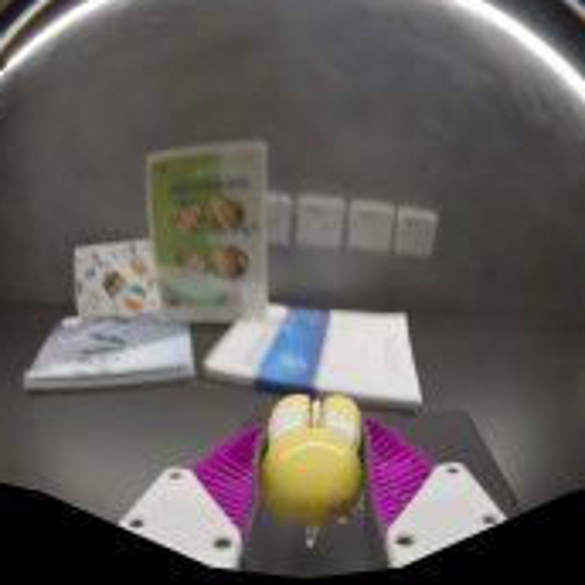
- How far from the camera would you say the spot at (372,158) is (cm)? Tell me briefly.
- About 53cm.
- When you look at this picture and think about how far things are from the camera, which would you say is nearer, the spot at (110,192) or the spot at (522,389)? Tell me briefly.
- The spot at (522,389), by the look of it.
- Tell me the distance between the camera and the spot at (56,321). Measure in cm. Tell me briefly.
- 51cm from the camera.
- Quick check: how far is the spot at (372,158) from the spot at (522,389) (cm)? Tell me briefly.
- Best guess: 52cm.
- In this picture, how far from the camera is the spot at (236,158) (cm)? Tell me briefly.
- It's about 45cm away.
